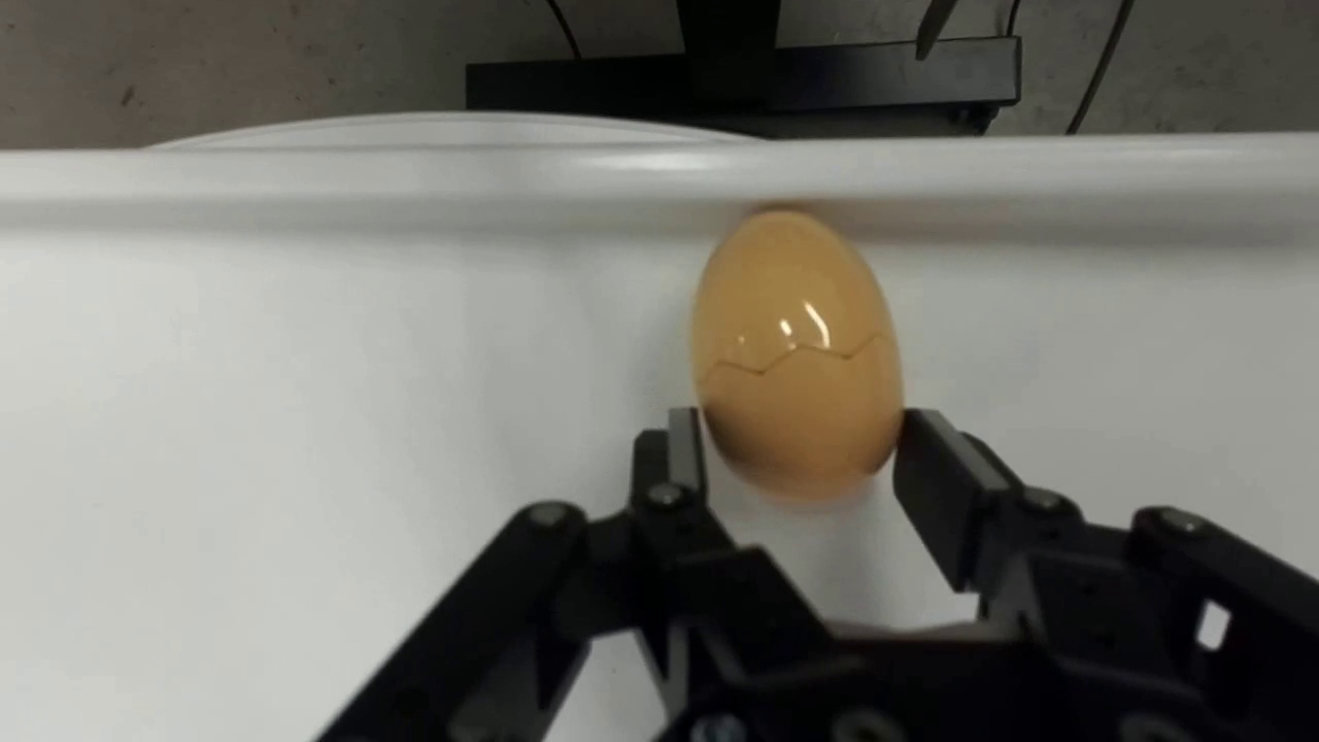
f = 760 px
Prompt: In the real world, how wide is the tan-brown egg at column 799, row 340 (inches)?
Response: 1.8 in

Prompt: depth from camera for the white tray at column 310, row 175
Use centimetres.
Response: 19.3 cm

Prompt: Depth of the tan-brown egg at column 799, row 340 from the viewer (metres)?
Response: 0.156 m

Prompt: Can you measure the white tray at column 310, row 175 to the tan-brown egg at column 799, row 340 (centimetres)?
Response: 13.1 cm

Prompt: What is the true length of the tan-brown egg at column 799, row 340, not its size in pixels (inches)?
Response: 2.6 in

